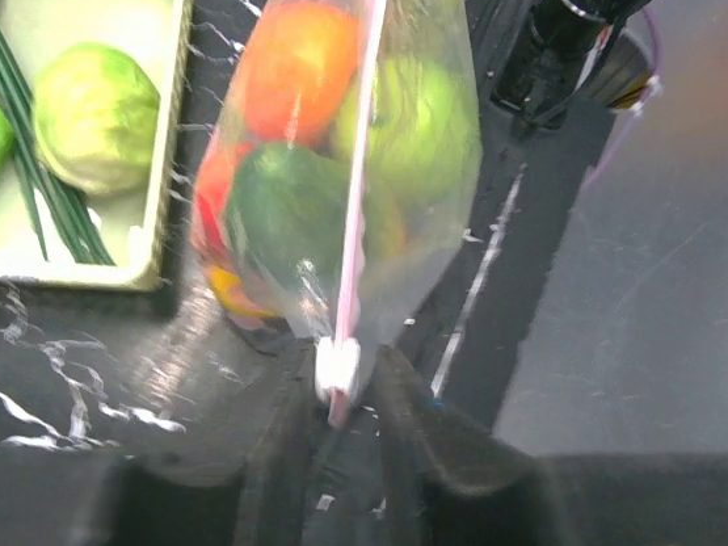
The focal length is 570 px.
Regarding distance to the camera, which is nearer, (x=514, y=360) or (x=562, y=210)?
(x=514, y=360)

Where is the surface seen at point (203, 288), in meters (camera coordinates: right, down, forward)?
(-0.122, 0.012, 0.430)

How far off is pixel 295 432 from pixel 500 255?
0.41m

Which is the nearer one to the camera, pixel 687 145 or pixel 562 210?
pixel 562 210

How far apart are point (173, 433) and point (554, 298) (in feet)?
1.05

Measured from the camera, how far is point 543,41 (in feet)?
1.64

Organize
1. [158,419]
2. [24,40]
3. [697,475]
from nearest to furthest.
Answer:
1. [697,475]
2. [158,419]
3. [24,40]

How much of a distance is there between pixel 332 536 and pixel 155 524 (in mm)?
409

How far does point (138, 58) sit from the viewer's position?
46.3 cm

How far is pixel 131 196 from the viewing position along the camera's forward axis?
0.43 m

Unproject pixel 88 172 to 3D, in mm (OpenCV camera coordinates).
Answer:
(-182, -66, 369)

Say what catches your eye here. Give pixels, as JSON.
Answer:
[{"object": "white slider", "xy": [336, 366]}, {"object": "zipper", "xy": [362, 159]}]

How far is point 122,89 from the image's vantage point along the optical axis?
0.36 m

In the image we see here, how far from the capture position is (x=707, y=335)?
496mm

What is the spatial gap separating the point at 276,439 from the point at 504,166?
46.0cm

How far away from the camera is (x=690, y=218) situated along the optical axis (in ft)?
1.72

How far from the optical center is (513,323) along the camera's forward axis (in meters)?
0.47

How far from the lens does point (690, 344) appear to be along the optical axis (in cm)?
49.0
